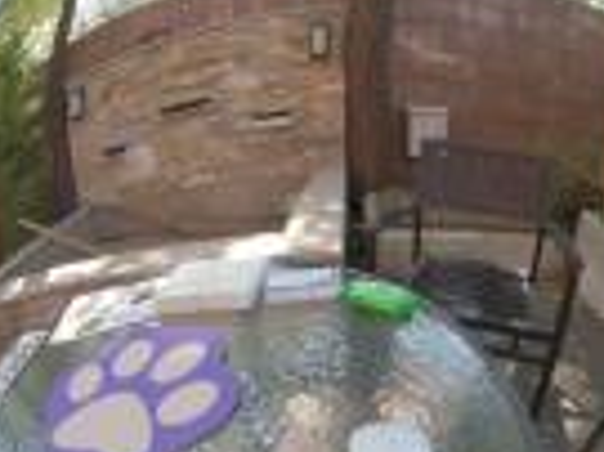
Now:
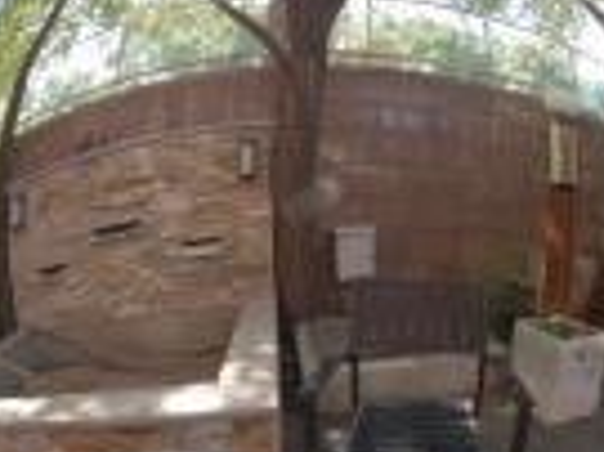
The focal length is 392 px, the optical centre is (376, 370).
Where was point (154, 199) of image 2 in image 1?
[223, 77]
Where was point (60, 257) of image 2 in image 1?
[125, 137]
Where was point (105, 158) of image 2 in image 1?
[169, 46]
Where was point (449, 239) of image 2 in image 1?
[523, 129]
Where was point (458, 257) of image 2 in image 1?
[531, 147]
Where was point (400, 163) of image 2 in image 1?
[476, 53]
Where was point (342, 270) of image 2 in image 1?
[413, 146]
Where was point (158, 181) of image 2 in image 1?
[227, 61]
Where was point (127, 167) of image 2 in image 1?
[194, 51]
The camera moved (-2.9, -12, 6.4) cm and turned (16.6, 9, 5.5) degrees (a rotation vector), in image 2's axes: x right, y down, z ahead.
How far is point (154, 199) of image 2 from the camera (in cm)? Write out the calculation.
In image 1: (223, 77)
Lens distortion: too large to triangulate
Depth: about 247.1 cm
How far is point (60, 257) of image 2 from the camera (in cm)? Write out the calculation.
In image 1: (125, 137)
Lens distortion: too large to triangulate
Depth: about 236.9 cm
